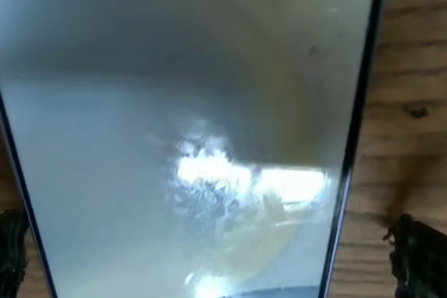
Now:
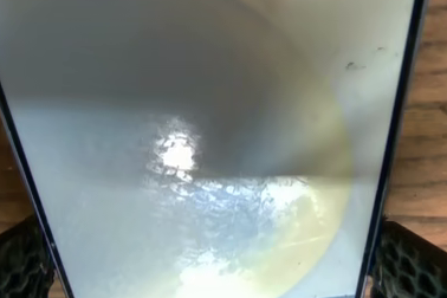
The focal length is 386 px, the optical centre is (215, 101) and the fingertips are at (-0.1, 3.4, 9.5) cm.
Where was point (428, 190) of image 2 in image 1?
[395, 190]
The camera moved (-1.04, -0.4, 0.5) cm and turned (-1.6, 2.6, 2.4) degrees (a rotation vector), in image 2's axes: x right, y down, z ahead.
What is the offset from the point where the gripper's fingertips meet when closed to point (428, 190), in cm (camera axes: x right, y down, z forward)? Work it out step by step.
In image 1: (395, 190)
Lens distortion: small
Corrected for the turn = (395, 190) rotated by (1.6, -2.6, -2.4) degrees = (376, 170)
Disparity in x = 376 − 428 = -52 px
Pixels from centre = 376 − 215 = 161 px
Depth = (focal length × move right − pixels from centre × move ahead) ÷ disparity = (386 × (-1.04) − 161 × 0.5) ÷ (-52) = (-401.44 − 80.5) ÷ (-52) = -481.94 ÷ (-52) = 9.3 cm
Right of the camera = (x − centre x) × depth ÷ focal length = (428 − 215) × 9.3 ÷ 386 = 5.1 cm
Down from the camera = (y − centre y) × depth ÷ focal length = (190 − 101) × 9.3 ÷ 386 = 2.1 cm
From the fingertips = (right, down, depth) − fingertips = (5.1, 2.1, 9.3) − (-0.1, 3.4, 9.5) = (5.2, -1.3, -0.2) cm
Is that point where the fingertips would close? no
